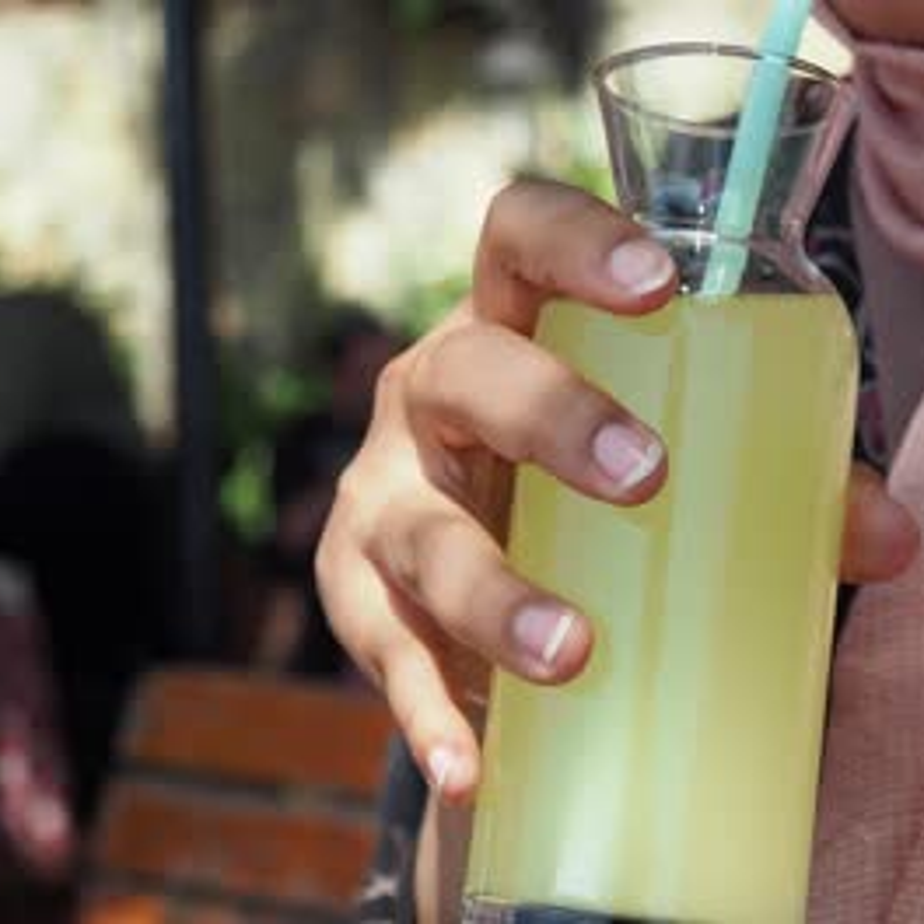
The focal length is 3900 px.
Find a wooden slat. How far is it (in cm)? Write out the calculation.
Pixel: (232, 845)
Edges: (103, 827), (365, 862)
Apparent size = sqrt((365 - 103)**2 + (862 - 827)**2) = 264 px
Actual size ~ 26.0 cm
Depth = focal length * actual size / apparent size = 3900 * 26.0 / 264 = 384.1 cm
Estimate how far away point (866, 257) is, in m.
2.30
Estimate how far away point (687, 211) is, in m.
2.00
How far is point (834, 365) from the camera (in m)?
2.00
